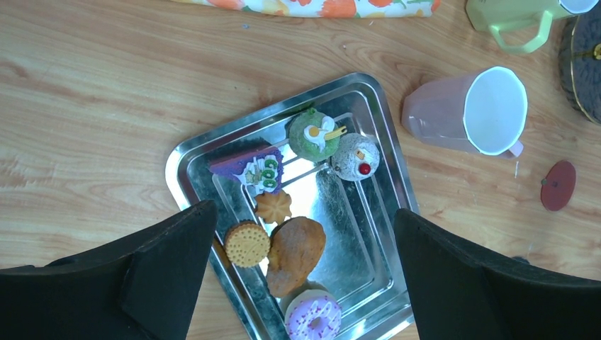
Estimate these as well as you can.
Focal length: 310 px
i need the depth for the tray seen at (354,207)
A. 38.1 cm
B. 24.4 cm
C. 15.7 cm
A
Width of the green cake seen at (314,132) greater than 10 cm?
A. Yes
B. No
B
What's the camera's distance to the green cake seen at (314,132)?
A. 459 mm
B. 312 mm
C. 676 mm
B
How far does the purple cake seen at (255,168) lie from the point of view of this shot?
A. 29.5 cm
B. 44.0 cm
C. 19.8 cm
A
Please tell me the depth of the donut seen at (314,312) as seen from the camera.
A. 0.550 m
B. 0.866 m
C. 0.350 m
C
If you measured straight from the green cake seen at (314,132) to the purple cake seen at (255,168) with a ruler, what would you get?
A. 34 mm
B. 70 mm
B
